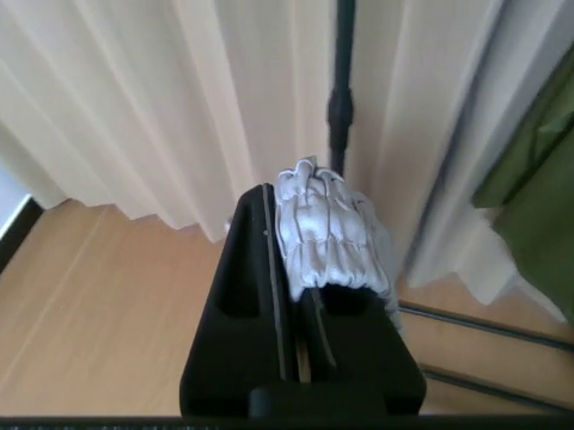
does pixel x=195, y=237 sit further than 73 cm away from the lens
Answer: Yes.
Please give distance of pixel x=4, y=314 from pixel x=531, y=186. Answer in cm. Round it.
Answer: 171 cm.
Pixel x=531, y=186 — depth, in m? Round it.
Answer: 0.72 m.
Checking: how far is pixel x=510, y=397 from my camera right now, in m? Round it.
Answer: 1.08 m.
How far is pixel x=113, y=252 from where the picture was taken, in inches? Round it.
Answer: 59 in.
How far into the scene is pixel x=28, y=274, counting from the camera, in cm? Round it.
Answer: 148 cm.
